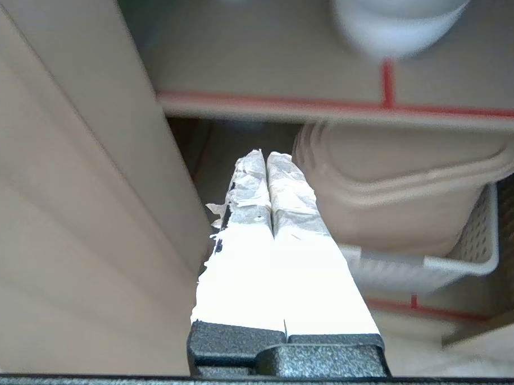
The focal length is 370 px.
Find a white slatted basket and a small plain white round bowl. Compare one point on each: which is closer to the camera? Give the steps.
White slatted basket: at (417, 274), depth: about 53.6 cm
Small plain white round bowl: at (387, 32), depth: about 30.7 cm
Compare the depths: 30.7 < 53.6
Closer: small plain white round bowl
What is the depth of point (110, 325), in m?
0.341
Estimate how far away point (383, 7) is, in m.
0.365
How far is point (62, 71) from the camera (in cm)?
23.7
